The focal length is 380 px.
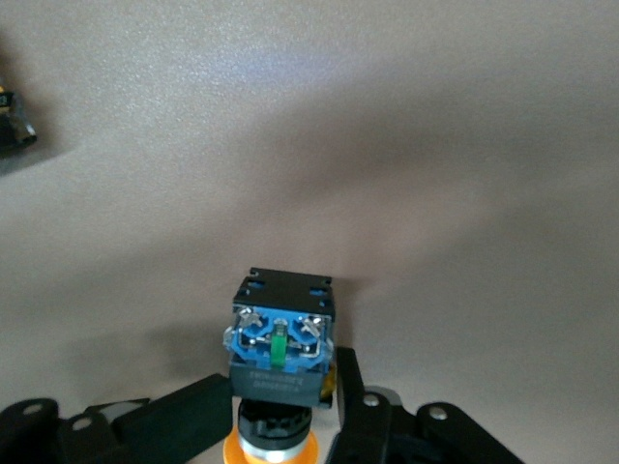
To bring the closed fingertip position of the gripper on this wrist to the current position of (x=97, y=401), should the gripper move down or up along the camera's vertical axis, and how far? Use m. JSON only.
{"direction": "down", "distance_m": 0.020}

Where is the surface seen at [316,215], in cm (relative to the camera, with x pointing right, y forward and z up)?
(0.2, 13.8, 0.7)

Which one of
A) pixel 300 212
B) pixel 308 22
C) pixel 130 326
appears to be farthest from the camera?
pixel 130 326

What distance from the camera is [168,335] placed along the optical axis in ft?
0.524

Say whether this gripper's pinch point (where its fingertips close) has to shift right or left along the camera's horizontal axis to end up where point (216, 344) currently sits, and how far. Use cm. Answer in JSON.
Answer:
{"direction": "left", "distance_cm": 3.0}

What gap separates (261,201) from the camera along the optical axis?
0.450 ft

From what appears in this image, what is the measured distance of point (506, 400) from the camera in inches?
6.29

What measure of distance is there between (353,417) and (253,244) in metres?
0.070

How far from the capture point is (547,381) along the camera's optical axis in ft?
0.509

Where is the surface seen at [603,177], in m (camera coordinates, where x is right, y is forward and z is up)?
(0.100, 0.127, 0.019)

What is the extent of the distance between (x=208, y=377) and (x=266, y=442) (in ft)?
0.104

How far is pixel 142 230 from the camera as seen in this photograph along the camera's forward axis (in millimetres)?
144

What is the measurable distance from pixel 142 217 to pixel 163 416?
7.2cm

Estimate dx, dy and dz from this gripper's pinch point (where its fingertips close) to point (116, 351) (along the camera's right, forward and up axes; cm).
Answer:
(-7.6, 0.0, 0.8)

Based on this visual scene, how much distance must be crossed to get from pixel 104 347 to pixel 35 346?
0.033 m

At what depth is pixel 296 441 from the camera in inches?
5.36

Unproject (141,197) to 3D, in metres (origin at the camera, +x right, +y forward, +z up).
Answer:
(-0.064, 0.140, 0.013)

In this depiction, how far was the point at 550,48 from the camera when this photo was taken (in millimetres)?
115

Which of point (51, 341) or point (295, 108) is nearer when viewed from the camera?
point (295, 108)

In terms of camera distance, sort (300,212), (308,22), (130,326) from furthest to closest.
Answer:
(130,326) → (300,212) → (308,22)

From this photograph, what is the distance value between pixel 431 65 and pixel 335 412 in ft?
0.479

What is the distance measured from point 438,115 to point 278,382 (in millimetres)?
105

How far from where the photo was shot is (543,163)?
127 mm

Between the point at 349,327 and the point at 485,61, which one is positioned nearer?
the point at 485,61

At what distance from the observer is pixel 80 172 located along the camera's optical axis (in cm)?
13.8

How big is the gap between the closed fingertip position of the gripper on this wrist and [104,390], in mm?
87
